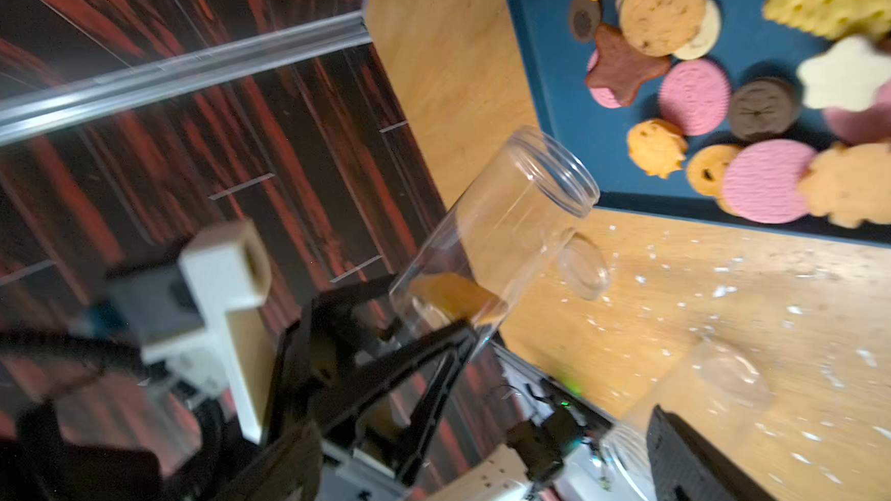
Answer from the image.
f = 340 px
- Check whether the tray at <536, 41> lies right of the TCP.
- yes
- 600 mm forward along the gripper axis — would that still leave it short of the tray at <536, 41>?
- no
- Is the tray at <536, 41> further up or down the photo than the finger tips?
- up
